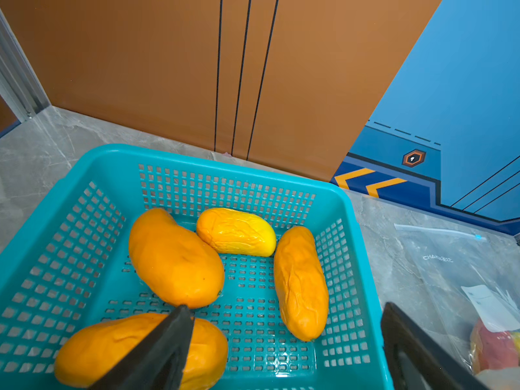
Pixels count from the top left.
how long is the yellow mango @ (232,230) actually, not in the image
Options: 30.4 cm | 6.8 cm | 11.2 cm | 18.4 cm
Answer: 11.2 cm
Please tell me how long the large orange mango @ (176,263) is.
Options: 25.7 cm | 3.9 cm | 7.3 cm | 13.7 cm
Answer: 13.7 cm
